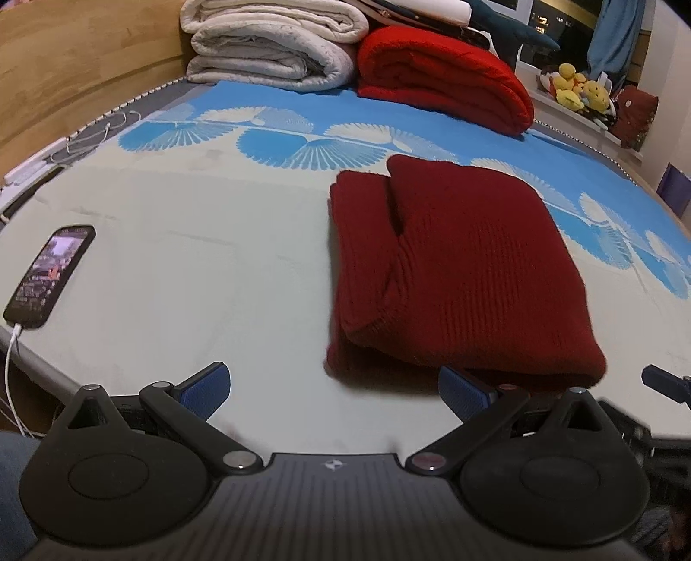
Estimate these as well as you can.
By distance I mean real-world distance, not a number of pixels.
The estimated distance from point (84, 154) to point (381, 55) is 79.4 centimetres.
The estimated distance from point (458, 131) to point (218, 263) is 74.1 centimetres.
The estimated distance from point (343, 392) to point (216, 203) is 28.5 centimetres.
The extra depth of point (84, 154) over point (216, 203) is 8.6 centimetres.
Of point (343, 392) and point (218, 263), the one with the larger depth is point (218, 263).
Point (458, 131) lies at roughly 75.0 centimetres from the camera.
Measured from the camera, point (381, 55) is 73.0 centimetres away.
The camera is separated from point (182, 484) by 4.8 centimetres.
